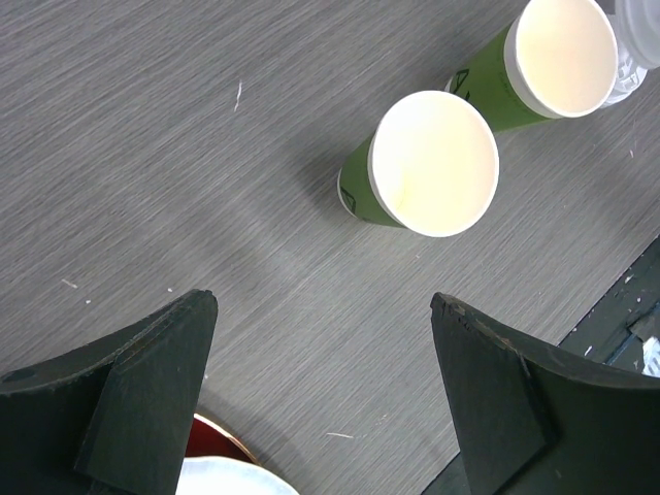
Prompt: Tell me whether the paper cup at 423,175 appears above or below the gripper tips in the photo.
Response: above

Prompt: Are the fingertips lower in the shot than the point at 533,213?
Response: yes

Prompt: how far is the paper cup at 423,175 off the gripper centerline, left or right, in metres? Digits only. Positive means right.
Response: 0.076

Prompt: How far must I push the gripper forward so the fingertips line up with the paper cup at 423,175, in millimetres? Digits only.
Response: 162

